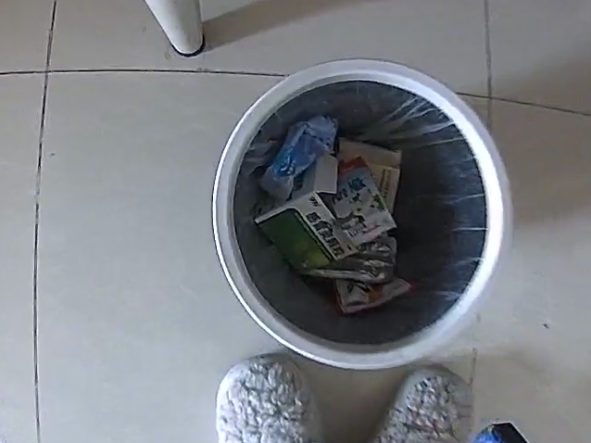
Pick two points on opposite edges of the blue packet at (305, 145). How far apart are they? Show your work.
Actual span: about 9.3 cm
Opposite edges: (264, 191), (331, 118)
Span in pixels = sqrt((331 - 264)^2 + (191 - 118)^2) = 99 px
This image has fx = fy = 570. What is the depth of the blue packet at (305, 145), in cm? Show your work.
Depth = focal length * actual span / span in pixels = 570 * 9.3 / 99 = 53.5 cm
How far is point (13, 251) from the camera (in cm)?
71.1
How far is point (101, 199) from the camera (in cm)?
70.3
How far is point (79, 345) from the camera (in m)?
0.718
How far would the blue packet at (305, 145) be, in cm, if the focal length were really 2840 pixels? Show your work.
Depth = focal length * actual span / span in pixels = 2840 * 9.3 / 99 = 266.8 cm
